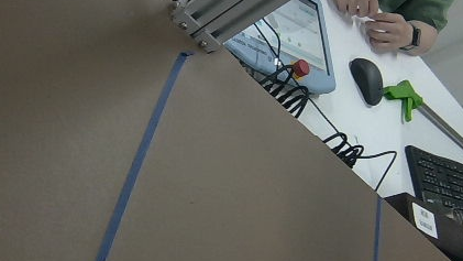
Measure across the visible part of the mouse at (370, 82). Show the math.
Physical size ≈ 10.1 cm
Endpoints: (358, 58), (379, 100)
Size in the image = √((379 − 358)² + (100 − 58)²) = 47 px
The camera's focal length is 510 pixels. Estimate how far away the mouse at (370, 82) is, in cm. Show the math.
Depth = focal length × physical size ÷ size in the image = 510 × 10.1 ÷ 47 = 109.6 cm
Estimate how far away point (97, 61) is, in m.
0.497
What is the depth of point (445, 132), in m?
1.350
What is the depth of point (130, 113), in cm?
50.3
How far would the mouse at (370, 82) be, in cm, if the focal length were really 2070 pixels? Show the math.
Depth = focal length × physical size ÷ size in the image = 2070 × 10.1 ÷ 47 = 444.8 cm
